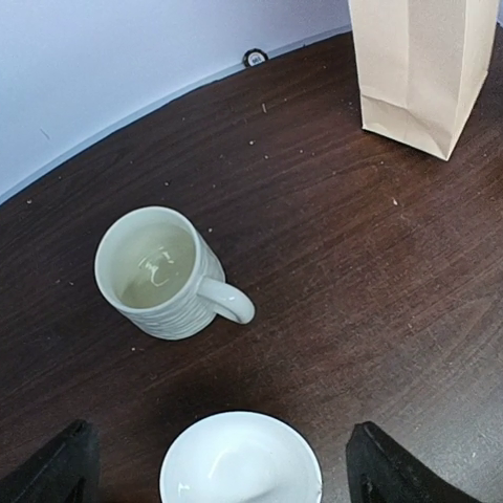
If the camera turned toward the cup and badly overshot, from which edge of the view would the cup leave, left or right?
Answer: right
Tapping the tan paper bag located at (423, 51) on its left edge sends it which way, toward the centre or away from the centre of the image?
Answer: away from the centre
After a quarter turn to the left, which edge would the tan paper bag located at (423, 51) be closer to, the bottom or top?
Answer: top
